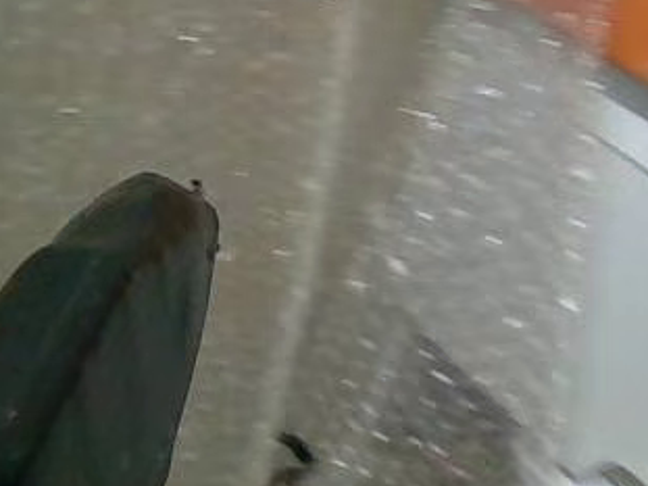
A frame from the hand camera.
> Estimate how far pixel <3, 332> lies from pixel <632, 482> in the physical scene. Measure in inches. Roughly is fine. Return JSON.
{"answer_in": 12}
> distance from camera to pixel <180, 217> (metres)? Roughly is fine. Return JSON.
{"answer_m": 0.09}
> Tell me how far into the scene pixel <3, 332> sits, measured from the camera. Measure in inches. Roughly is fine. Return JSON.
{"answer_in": 3}
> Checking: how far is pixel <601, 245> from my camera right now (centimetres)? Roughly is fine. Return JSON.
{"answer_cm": 28}
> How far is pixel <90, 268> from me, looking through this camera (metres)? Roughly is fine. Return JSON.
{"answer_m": 0.07}
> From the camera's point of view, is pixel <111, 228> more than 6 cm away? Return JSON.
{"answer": true}
